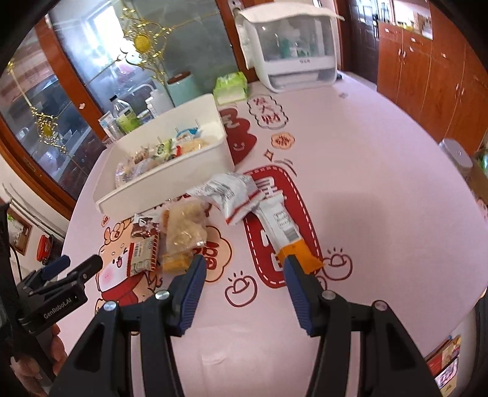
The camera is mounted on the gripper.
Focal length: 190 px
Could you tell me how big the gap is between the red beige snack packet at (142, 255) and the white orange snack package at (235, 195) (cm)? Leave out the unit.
9
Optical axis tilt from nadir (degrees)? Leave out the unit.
38
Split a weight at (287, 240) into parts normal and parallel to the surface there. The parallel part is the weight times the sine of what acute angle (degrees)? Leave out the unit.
4
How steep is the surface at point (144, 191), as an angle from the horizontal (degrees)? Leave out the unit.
86
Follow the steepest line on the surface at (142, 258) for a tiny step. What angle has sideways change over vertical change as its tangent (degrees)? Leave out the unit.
79
